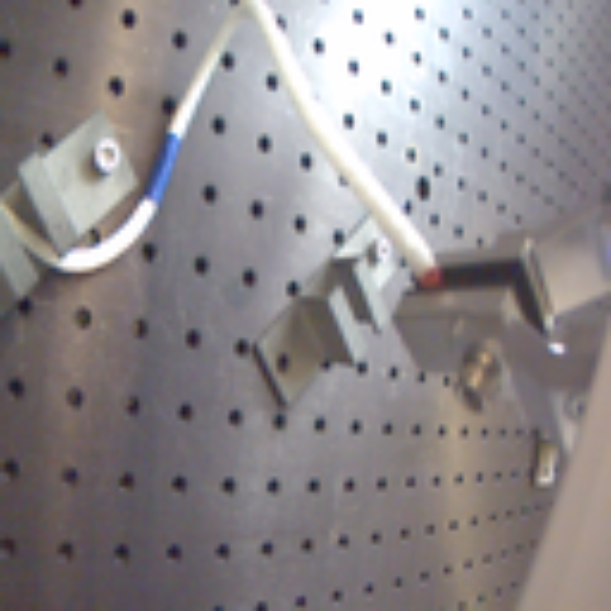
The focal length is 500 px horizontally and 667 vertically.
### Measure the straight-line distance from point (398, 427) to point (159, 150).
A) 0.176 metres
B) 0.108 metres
A)

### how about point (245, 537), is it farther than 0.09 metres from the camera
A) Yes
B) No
A)

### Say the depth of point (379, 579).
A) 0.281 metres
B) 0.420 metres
A)

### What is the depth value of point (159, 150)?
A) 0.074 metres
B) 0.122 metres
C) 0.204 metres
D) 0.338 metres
C)

